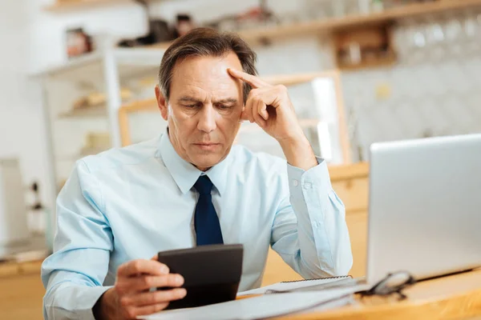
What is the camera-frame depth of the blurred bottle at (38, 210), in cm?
352.3
